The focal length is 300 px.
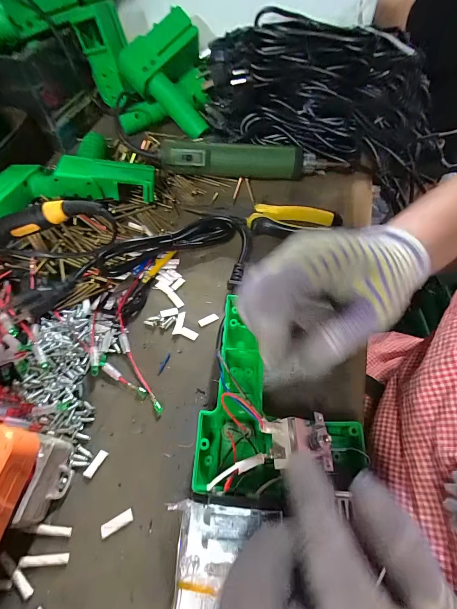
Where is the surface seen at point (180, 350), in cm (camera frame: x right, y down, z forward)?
(-4.5, 4.3, 28.2)

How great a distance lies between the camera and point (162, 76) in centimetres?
41.9

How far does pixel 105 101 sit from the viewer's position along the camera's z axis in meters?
0.47

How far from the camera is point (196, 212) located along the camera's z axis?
374 millimetres

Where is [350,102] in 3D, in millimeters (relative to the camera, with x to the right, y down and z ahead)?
(175, -288, 425)

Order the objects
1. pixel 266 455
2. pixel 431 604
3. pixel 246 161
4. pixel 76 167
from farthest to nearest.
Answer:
pixel 246 161, pixel 76 167, pixel 266 455, pixel 431 604

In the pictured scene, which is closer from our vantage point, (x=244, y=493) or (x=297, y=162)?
(x=244, y=493)

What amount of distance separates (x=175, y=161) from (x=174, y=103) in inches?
4.63

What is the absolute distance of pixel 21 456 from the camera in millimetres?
182

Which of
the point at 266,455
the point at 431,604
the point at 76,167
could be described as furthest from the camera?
the point at 76,167

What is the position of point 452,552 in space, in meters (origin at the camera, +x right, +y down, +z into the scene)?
(0.136, 0.151, 0.181)

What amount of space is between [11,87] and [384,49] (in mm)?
488

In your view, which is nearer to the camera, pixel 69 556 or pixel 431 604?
pixel 431 604

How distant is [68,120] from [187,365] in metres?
0.42

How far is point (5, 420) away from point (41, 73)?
429 mm

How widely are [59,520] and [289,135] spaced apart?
1.654 feet

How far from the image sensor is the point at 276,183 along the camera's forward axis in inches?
16.01

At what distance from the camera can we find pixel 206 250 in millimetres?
344

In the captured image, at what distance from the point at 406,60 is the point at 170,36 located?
0.34 metres

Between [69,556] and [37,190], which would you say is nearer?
[69,556]

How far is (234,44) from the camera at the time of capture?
0.42 meters

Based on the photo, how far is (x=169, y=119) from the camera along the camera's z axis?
462mm

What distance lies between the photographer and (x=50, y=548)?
203mm
